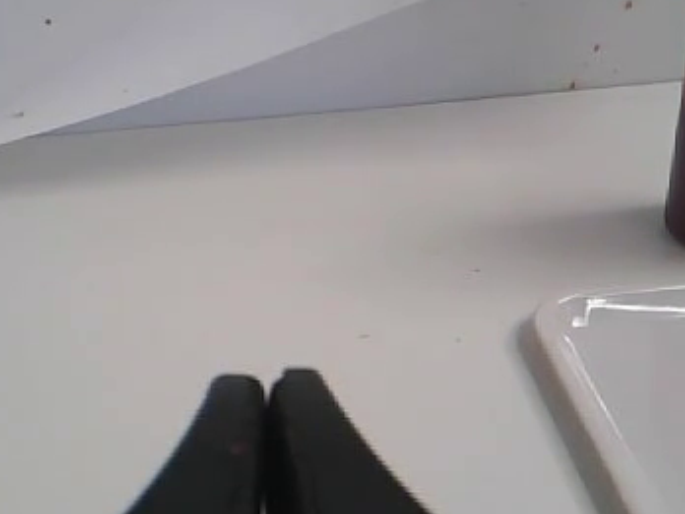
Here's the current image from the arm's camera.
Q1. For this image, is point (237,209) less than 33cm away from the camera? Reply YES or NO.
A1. NO.

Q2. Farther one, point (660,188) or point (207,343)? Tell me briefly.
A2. The more distant is point (660,188).

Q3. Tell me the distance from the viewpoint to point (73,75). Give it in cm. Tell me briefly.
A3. The depth is 59.6cm.

